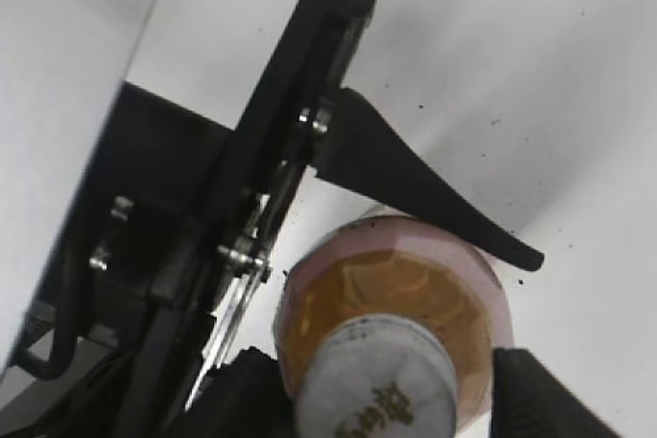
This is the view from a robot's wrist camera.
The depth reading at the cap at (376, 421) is 108 mm.
